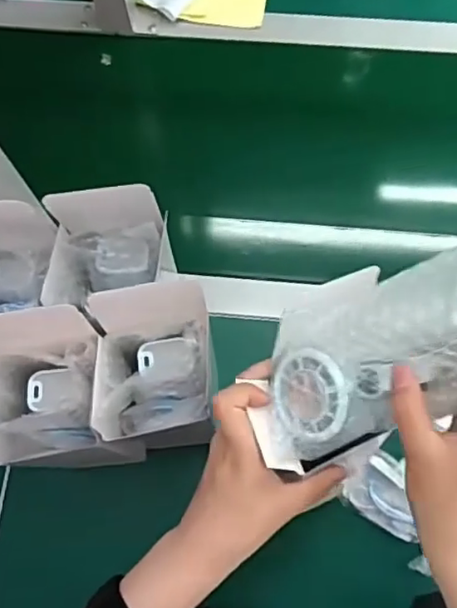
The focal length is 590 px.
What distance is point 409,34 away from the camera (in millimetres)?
733

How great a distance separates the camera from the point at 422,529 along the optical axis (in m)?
0.33

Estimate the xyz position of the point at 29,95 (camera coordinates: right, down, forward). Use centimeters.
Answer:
(-27.8, -29.3, 81.5)

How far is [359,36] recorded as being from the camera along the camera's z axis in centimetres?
73.3

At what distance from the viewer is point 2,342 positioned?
364mm

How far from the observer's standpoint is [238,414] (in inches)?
14.13

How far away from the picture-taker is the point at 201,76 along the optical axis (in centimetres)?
99.7

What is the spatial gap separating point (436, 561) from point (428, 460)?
0.06 m

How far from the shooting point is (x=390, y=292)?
30.8 centimetres

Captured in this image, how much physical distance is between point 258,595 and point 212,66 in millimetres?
820

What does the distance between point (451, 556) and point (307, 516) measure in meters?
0.23

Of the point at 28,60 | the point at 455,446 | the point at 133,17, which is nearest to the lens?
the point at 455,446

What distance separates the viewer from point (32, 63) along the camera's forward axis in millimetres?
796

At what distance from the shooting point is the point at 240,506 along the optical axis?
0.36m

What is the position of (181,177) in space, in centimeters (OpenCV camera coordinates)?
(-8.6, -23.5, 107.9)

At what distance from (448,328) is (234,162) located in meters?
0.88

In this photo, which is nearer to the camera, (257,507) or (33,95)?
(257,507)

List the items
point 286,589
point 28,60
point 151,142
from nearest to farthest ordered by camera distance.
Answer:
point 286,589
point 28,60
point 151,142

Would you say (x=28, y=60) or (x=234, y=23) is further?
(x=28, y=60)

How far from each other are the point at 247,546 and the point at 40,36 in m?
0.71

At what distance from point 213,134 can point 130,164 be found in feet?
0.57

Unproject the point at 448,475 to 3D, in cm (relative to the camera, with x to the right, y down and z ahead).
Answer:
(11.6, 9.0, 31.3)

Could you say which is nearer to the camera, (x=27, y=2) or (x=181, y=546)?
(x=181, y=546)
